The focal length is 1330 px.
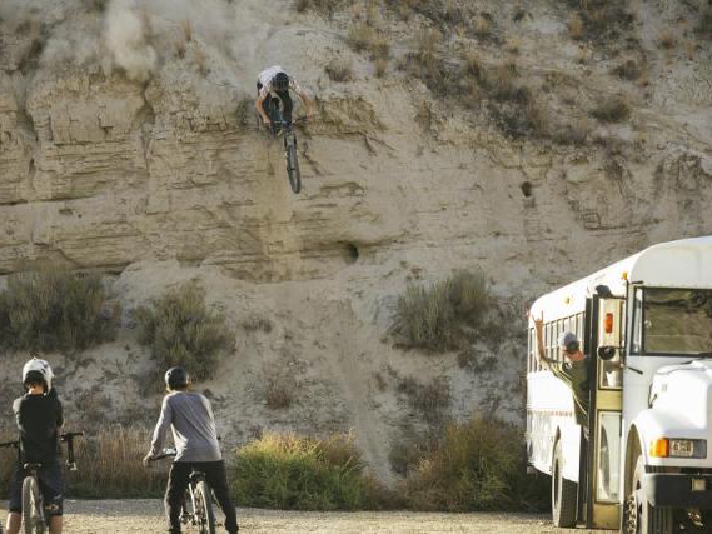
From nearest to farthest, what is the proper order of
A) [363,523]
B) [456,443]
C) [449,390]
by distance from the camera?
[363,523]
[456,443]
[449,390]

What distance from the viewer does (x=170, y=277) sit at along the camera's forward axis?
93.9 ft

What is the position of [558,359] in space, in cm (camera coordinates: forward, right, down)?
(1712, 261, 119)

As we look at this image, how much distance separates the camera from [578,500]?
1430 cm

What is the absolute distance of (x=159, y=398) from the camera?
26.0 metres

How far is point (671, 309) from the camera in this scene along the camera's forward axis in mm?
13001

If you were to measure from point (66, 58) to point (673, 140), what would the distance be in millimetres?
13847

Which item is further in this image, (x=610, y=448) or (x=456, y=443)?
(x=456, y=443)

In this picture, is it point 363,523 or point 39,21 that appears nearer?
point 363,523

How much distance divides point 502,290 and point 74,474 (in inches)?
412

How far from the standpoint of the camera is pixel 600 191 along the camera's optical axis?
29377 mm

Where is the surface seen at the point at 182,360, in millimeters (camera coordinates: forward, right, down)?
(26024, -3423, 1847)

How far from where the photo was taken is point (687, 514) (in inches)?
480

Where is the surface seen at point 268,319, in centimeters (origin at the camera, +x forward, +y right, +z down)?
(2781, -184, 110)

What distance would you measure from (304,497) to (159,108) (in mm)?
12409

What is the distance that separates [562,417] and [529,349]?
15.9ft

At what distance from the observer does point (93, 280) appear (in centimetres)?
2832

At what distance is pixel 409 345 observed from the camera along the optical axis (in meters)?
27.0

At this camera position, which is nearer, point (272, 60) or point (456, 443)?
point (456, 443)

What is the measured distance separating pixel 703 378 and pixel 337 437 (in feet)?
35.9

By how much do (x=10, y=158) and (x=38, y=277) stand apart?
124 inches

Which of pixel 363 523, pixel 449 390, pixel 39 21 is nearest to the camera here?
pixel 363 523

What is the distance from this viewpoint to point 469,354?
2689 cm
